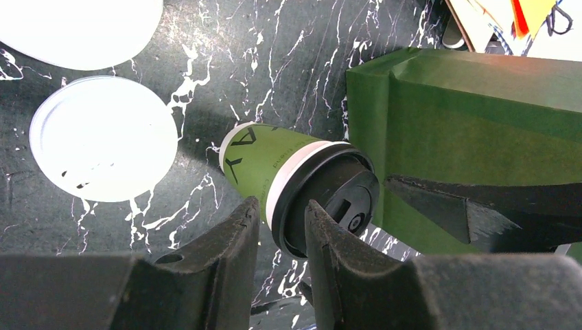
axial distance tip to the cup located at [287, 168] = 3.8 cm
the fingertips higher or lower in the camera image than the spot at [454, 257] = higher
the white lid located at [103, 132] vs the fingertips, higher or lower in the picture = higher
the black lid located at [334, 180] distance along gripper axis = 2.6 cm
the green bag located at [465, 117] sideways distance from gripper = right: 14.9 cm
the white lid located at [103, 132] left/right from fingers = left: 11.8 cm
